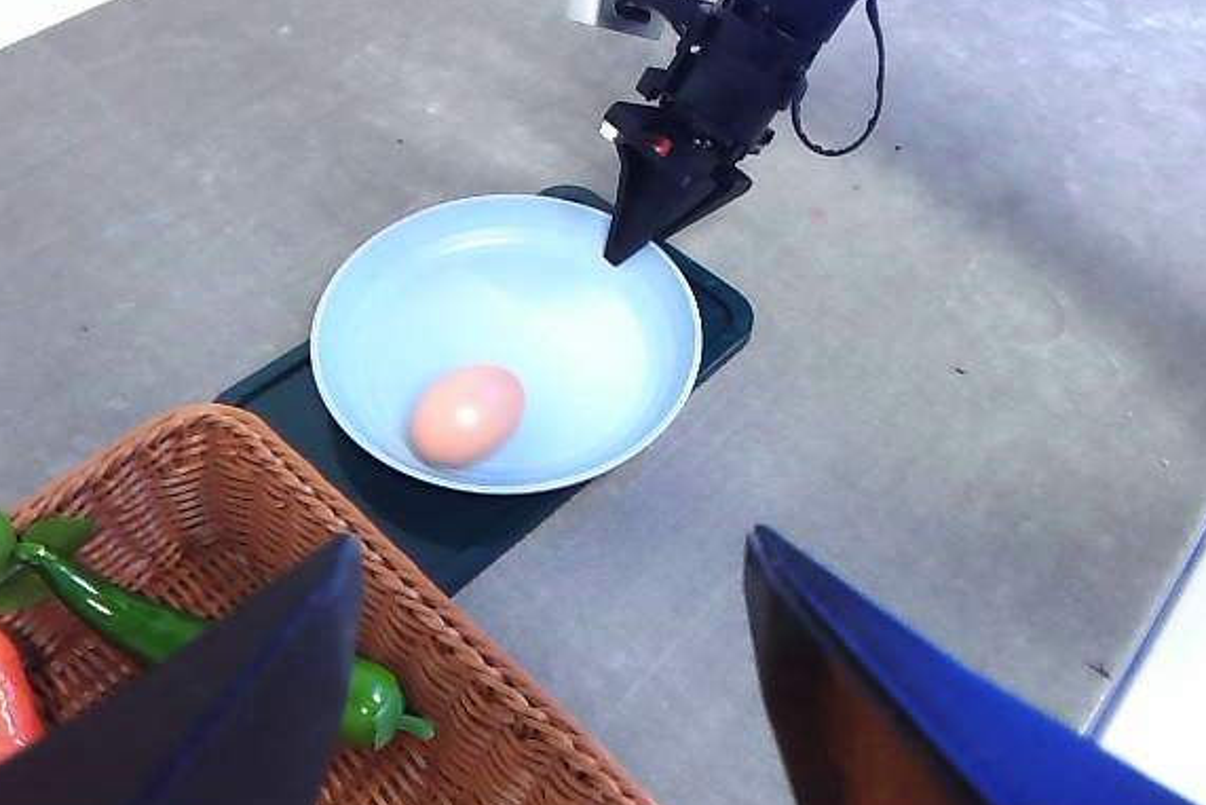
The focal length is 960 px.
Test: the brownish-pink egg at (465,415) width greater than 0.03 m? Yes.
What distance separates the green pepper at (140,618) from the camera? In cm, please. Roughly 38 cm.
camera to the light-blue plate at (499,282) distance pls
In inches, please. Roughly 22 in.
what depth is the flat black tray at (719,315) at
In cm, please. Roughly 55 cm.
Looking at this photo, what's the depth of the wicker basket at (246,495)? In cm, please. Roughly 42 cm.
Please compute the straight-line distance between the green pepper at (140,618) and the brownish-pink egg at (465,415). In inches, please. Roughly 6 in.
